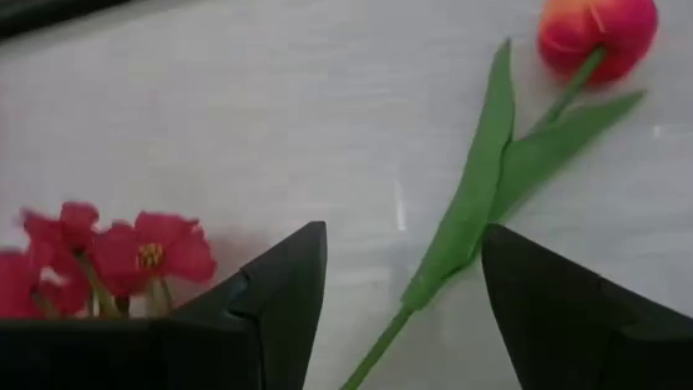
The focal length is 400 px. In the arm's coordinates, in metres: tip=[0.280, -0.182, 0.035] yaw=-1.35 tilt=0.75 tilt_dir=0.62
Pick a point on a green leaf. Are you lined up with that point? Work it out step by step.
Green leaf: pixel (463, 222)
Going straight down, the gripper lands at: (429, 247)
Gap right in the image ≈ 0.011 m
Gap up in the image ≈ 0.009 m
Image right, in the arm's axes = (cos(yaw), sin(yaw)) = (cos(-1.35), sin(-1.35)) = (0.219, -0.976)
Image up, in the arm's axes = (-sin(yaw), cos(yaw)) = (0.976, 0.219)
Move = gap right × image right + gap up × image up = 0.011 × (0.219, -0.976) + 0.009 × (0.976, 0.219) = (0.011, -0.009) m
Goal = tip + move = (0.280, -0.182) + (0.011, -0.009) = (0.291, -0.191) m
Length of the move = √(0.011² + (-0.009)²) = 0.014 m
Lined up (within 0.02 m)? 0.014 < 0.02, so yes
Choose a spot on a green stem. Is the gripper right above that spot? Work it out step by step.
Green stem: pixel (590, 65)
Going straight down, the gripper lands at: (429, 247)
Gap right in the image ≈ 0.056 m
Gap up in the image ≈ 0.057 m
Image right, in the arm's axes = (cos(yaw), sin(yaw)) = (cos(-1.35), sin(-1.35)) = (0.219, -0.976)
Image up, in the arm's axes = (-sin(yaw), cos(yaw)) = (0.976, 0.219)
Move = gap right × image right + gap up × image up = 0.056 × (0.219, -0.976) + 0.057 × (0.976, 0.219) = (0.068, -0.042) m
Goal = tip + move = (0.280, -0.182) + (0.068, -0.042) = (0.348, -0.224) m
Length of the move = √(0.068² + (-0.042)²) = 0.080 m
Lined up (within 0.02 m)? 0.080 ≥ 0.02, so no
